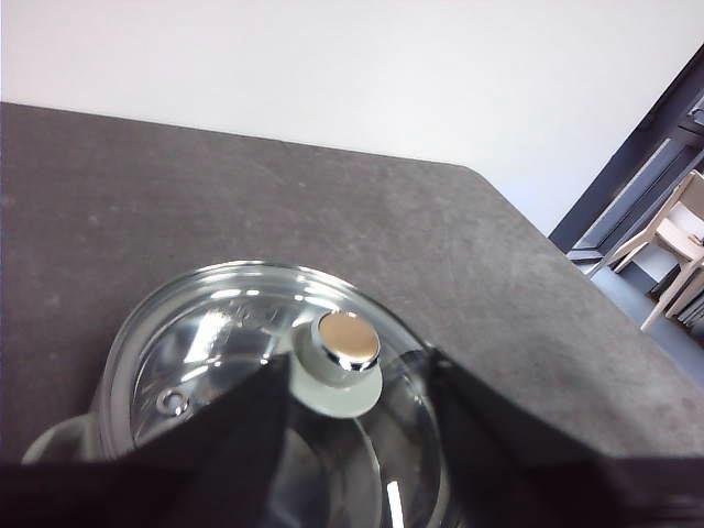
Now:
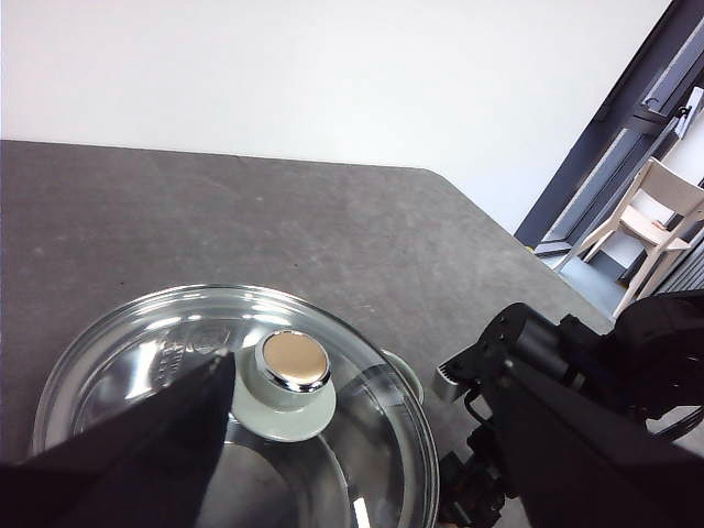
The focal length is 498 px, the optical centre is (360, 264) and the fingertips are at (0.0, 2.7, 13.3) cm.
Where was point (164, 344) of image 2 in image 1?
[219, 316]
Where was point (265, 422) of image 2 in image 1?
[315, 397]
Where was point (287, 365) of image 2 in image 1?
[340, 343]
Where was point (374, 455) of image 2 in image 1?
[407, 445]
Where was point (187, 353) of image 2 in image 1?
[236, 327]
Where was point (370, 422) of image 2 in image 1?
[405, 411]
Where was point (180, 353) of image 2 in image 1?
[231, 326]
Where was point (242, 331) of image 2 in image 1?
[291, 312]
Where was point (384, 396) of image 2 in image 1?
[422, 386]
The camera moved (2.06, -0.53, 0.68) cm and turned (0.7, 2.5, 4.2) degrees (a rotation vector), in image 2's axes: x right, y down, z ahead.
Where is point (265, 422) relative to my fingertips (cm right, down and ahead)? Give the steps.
Same point in image 1: (315, 397)
Lens distortion: small
Without the rotation = (315, 397) rotated by (-0.7, -2.5, -4.2) degrees = (303, 408)
Shift in x = 303 − 265 = 38 px
Pixels from centre = 303 − 360 = -57 px
Depth = (focal length × move right − pixels from centre × move ahead) / shift = (498 × 2.06 − (-57) × 0.68) / 38 = (1025.88 − (-38.76)) / 38 = 1064.64 / 38 = 28.0 cm
Right of the camera = (x − centre x) × depth / focal length = (265 − 360) × 28.0 / 498 = -5.3 cm
Down from the camera = (y − centre y) × depth / focal length = (422 − 264) × 28.0 / 498 = 8.9 cm
Offset = (right, down, depth) − fingertips = (-5.3, 8.9, 28.0) − (0.0, 2.7, 13.3) = (-5.3, 6.2, 14.7) cm
Would closing now pinch that exact spot? no
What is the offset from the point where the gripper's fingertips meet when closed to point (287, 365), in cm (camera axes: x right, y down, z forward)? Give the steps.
Same point in image 1: (340, 343)
Lens distortion: small
Without the rotation = (340, 343) rotated by (-0.7, -2.5, -4.2) degrees = (324, 352)
Shift in x = 324 − 287 = 37 px
Pixels from centre = 324 − 360 = -36 px
Depth = (focal length × move right − pixels from centre × move ahead) / shift = (498 × 2.06 − (-36) × 0.68) / 37 = (1025.88 − (-24.48)) / 37 = 1050.36 / 37 = 28.4 cm
Right of the camera = (x − centre x) × depth / focal length = (287 − 360) × 28.4 / 498 = -4.2 cm
Down from the camera = (y − centre y) × depth / focal length = (365 − 264) × 28.4 / 498 = 5.8 cm
Offset = (right, down, depth) − fingertips = (-4.2, 5.8, 28.4) − (0.0, 2.7, 13.3) = (-4.2, 3.1, 15.1) cm
Would closing now pinch that exact spot? no
